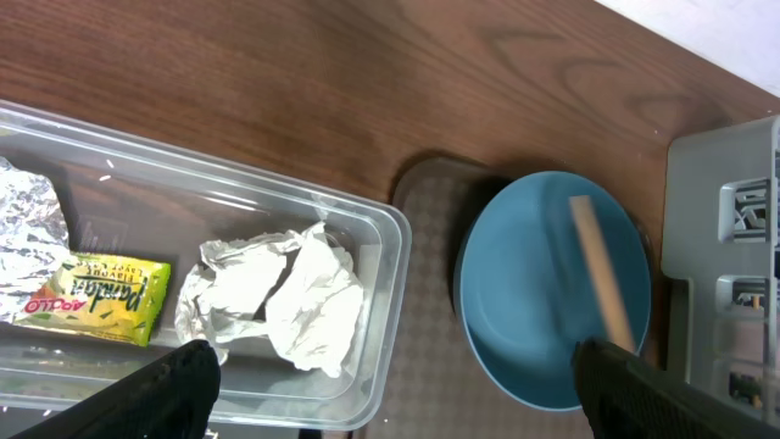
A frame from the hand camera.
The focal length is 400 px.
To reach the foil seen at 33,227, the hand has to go left.
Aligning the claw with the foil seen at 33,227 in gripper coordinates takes 0.228 m to the left and 0.041 m down.
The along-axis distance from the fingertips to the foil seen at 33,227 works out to 0.150 m.
